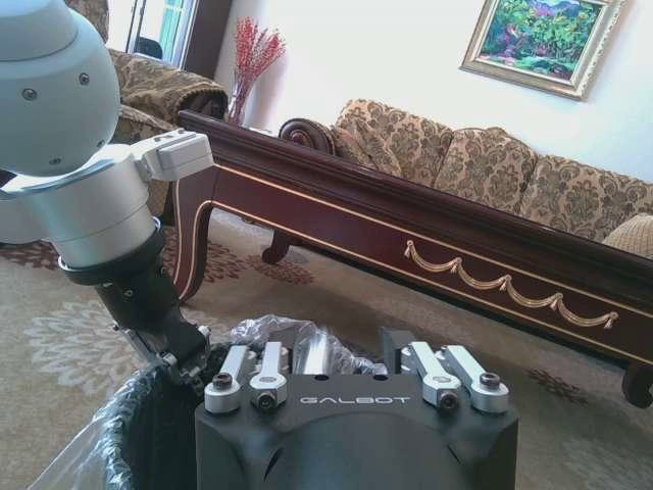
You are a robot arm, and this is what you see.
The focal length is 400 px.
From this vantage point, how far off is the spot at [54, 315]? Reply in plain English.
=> 87 centimeters.
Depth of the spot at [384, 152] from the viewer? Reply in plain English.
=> That's 217 centimeters.
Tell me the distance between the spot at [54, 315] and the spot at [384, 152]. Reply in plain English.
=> approx 173 centimeters
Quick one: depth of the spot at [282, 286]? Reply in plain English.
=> The depth is 152 centimeters.
